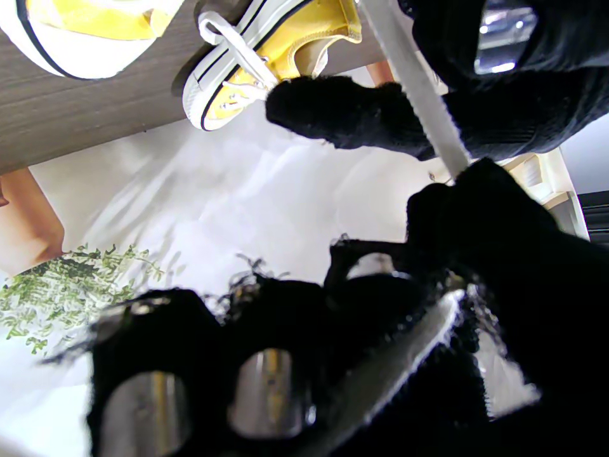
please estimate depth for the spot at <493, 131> Approximately 12.1 cm.
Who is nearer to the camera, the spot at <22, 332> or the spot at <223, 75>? The nearer one is the spot at <223, 75>.
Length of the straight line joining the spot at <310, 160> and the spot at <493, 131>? About 50.3 cm, straight-line.
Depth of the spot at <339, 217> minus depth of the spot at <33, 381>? 24.0 cm behind.
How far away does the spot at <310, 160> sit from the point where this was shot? Estimated at 61.4 cm.
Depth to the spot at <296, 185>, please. About 59.4 cm from the camera.
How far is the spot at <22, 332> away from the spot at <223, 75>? About 36.1 cm, straight-line.
